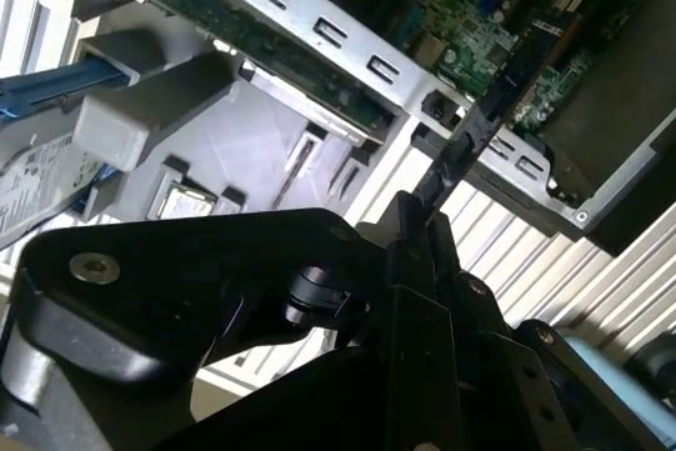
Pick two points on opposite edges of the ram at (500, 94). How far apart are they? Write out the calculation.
Physical size ≈ 6.6 cm
Edge pixels: (421, 199), (564, 10)
Apparent size = sqrt((564 - 421)^2 + (199 - 10)^2) = 237 px
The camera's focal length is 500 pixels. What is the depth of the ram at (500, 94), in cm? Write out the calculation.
Depth = focal length * physical size / apparent size = 500 * 6.6 / 237 = 13.9 cm
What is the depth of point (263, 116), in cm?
35.0
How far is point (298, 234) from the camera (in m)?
0.10
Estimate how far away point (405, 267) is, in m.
0.11
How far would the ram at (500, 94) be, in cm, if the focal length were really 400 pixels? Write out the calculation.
Depth = focal length * physical size / apparent size = 400 * 6.6 / 237 = 11.1 cm
